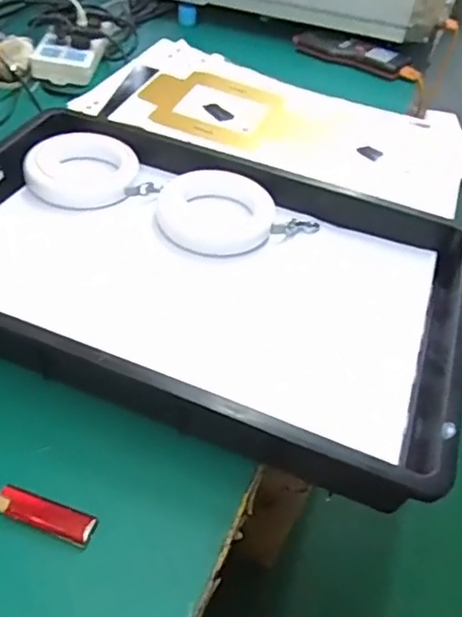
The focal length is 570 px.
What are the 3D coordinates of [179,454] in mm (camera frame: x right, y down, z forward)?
(-48, 134, 520)

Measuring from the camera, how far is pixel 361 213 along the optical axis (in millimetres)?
708

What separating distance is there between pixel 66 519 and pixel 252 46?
40.76 inches

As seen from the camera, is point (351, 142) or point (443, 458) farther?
point (351, 142)

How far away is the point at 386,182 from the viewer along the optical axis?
34.63 inches

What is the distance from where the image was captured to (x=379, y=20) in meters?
1.088

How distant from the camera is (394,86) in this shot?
1.106m

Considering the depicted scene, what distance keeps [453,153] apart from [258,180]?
1.210 ft

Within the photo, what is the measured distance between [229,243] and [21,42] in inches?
21.38

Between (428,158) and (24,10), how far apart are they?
76.0 cm

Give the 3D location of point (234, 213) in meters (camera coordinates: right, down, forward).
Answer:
(0.003, -0.110, 0.676)

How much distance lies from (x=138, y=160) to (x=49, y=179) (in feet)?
0.366

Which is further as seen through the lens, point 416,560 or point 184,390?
point 416,560

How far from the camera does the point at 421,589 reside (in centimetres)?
117.2

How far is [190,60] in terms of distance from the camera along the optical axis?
1008 mm

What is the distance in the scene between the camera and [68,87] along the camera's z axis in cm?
94.6

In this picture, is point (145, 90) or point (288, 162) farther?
point (145, 90)

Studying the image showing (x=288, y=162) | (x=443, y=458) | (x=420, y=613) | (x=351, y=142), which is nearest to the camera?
(x=443, y=458)

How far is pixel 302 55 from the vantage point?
1164 mm

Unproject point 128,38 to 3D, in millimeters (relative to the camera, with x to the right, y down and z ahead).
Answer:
(-187, -485, 1041)

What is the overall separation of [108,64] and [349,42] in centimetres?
45.8

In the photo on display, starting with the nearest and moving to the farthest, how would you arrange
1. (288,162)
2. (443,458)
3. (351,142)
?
1. (443,458)
2. (288,162)
3. (351,142)

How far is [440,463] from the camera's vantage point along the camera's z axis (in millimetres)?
436
